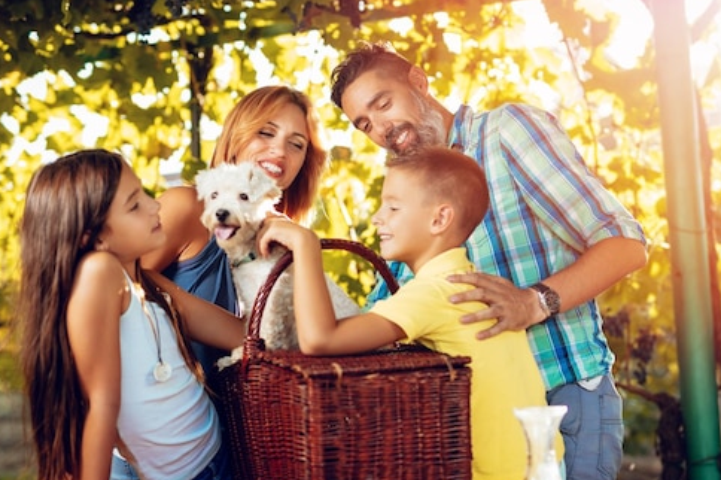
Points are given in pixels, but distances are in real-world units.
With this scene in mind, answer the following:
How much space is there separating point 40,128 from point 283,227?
3.70 meters

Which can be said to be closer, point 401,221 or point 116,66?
point 401,221

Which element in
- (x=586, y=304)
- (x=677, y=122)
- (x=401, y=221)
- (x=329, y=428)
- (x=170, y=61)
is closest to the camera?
(x=329, y=428)

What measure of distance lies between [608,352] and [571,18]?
6.05 ft

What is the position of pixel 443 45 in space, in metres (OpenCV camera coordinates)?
(0.33, -0.79, 4.85)

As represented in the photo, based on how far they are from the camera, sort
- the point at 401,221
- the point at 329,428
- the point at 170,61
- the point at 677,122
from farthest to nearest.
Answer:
1. the point at 170,61
2. the point at 677,122
3. the point at 401,221
4. the point at 329,428

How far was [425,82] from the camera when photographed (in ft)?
10.9

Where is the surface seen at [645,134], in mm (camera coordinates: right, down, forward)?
(1228, -452, 5164)

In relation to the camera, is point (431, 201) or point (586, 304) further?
point (586, 304)

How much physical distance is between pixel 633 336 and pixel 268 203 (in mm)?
2540

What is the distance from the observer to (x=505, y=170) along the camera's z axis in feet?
9.93

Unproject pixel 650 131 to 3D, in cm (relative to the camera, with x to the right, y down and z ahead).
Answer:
(124, -46, 513)

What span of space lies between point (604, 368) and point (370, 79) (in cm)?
98

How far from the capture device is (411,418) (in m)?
2.20

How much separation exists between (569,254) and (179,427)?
1.09 metres

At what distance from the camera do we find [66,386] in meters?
2.38

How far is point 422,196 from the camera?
251cm

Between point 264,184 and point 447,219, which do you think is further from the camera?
point 264,184

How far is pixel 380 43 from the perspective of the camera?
3.51 m

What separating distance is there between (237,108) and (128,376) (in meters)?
1.28

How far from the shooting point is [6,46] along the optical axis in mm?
4717

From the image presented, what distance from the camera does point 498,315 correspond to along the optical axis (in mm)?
2431

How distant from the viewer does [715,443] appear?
3868mm
